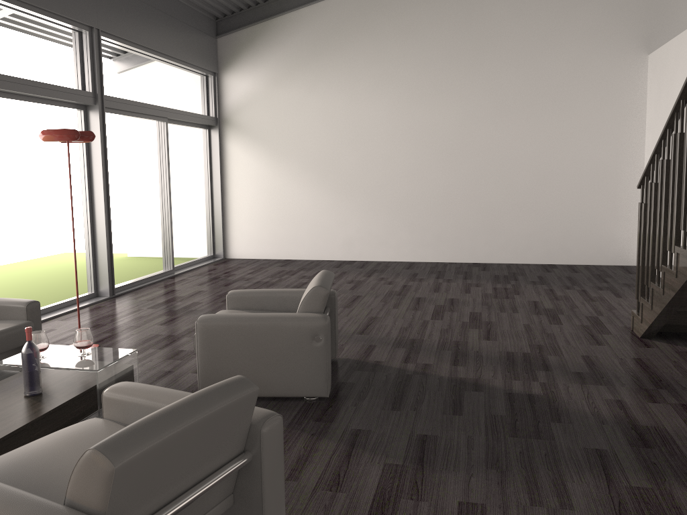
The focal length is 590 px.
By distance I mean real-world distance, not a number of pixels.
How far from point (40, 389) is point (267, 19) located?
24.8ft

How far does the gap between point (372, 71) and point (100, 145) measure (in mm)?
4340

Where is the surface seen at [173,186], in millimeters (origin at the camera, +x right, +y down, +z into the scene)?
(-2913, -830, 10184)

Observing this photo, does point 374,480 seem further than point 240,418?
Yes

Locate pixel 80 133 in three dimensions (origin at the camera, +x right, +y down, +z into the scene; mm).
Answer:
(-2110, -813, 4764)

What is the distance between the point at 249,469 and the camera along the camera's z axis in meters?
2.16

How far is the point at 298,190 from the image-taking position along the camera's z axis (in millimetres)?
9704

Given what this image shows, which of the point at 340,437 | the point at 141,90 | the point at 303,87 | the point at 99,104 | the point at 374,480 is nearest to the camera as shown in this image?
the point at 374,480

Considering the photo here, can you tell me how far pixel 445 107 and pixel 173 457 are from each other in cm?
801

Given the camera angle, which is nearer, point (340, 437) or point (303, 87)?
point (340, 437)

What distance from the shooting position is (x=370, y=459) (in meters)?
2.95

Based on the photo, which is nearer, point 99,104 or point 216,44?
point 99,104

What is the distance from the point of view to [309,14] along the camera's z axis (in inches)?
369

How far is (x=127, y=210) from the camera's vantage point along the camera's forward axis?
34.2 feet

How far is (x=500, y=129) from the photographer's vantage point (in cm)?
891

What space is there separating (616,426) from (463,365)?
1.26 m

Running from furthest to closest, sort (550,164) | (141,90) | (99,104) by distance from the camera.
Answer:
(141,90)
(550,164)
(99,104)

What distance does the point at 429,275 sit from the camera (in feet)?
26.8

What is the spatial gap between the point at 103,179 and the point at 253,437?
5432 mm

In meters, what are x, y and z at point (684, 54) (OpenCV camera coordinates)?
(3.96, -2.09, 6.90)

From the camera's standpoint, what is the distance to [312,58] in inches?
371

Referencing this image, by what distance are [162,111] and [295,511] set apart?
6.68 metres

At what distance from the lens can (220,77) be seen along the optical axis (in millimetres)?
9798
